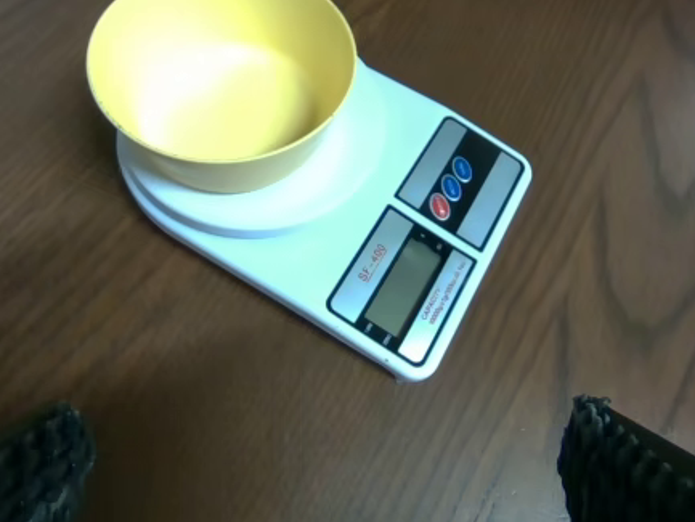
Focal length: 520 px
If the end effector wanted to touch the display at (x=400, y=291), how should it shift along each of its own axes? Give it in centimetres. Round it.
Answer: right 3, down 6 and forward 15
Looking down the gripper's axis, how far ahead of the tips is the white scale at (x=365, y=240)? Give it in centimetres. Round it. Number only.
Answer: 17
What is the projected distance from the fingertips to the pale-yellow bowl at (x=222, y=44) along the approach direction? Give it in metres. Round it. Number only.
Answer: 0.23
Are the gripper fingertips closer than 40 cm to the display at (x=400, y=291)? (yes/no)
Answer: yes
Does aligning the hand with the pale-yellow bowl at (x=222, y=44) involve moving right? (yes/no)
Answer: no
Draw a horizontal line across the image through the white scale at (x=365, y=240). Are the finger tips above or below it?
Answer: below
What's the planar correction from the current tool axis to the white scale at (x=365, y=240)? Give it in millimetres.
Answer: right 17 and down 40
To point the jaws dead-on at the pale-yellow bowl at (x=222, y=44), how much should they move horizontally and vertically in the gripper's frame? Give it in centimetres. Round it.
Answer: left 6 and up 5
